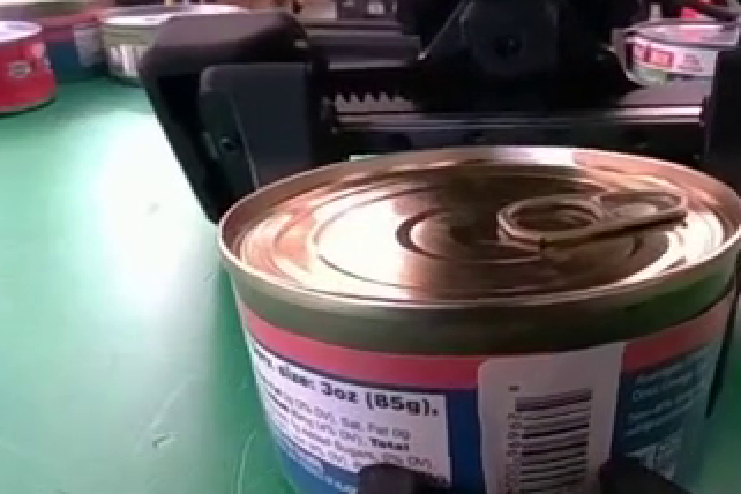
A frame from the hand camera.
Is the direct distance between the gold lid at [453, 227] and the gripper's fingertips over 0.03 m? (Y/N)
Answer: Y
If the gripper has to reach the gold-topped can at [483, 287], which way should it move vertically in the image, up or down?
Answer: Up
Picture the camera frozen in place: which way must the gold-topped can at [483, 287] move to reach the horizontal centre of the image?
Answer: Left
